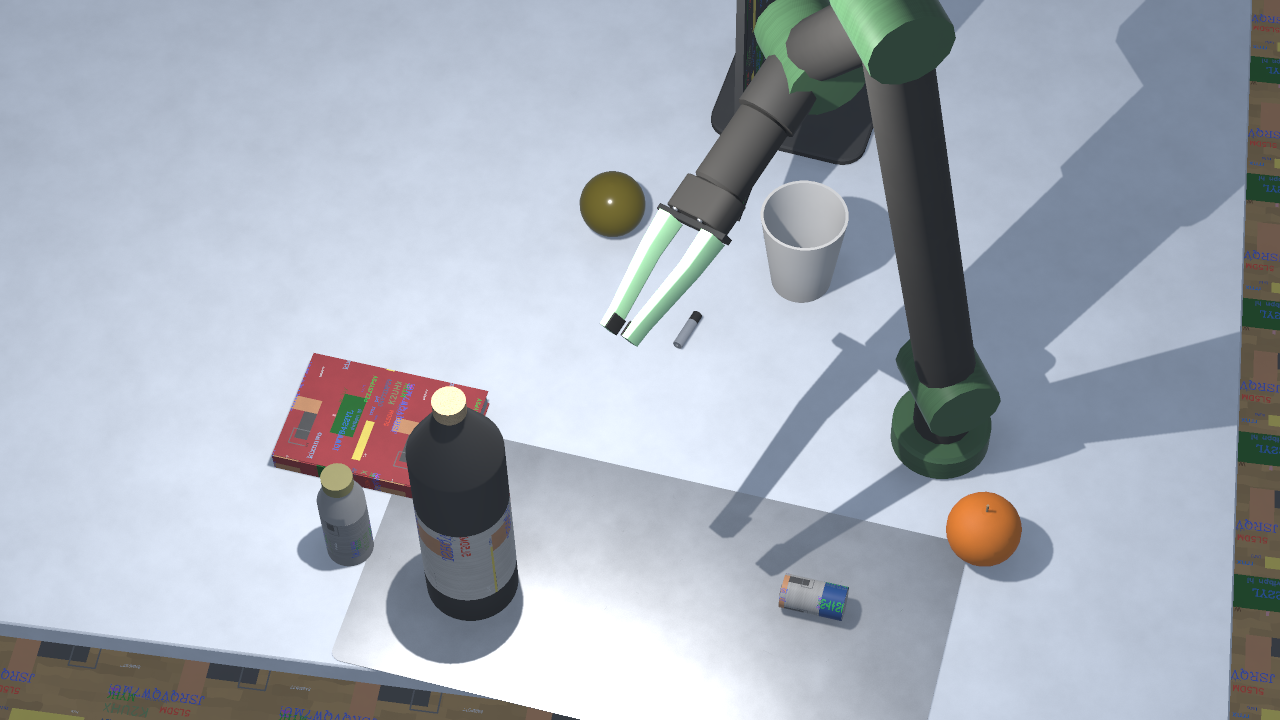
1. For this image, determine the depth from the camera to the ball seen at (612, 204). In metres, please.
That's 2.76 metres.
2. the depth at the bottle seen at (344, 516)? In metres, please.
It's roughly 2.52 metres from the lens.
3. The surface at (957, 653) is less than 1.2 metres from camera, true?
no
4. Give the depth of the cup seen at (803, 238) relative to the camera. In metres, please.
2.77 metres, roughly.
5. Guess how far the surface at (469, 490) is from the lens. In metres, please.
Estimated at 2.36 metres.
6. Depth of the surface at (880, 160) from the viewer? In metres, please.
2.25 metres or so.
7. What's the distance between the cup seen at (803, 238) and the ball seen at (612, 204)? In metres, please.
It's about 0.20 metres.
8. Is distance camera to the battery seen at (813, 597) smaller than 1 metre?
no
